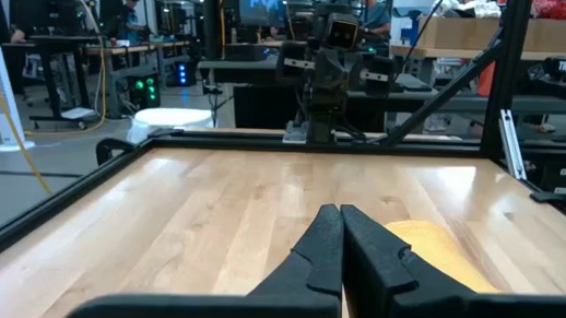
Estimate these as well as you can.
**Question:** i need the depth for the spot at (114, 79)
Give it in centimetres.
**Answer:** About 370.2 cm

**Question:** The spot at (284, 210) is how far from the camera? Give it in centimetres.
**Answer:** About 52.6 cm

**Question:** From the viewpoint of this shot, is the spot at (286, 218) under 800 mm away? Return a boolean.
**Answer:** True

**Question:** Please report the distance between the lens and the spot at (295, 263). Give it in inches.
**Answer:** About 2.7 in

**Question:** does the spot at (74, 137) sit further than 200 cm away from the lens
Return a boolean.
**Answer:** True

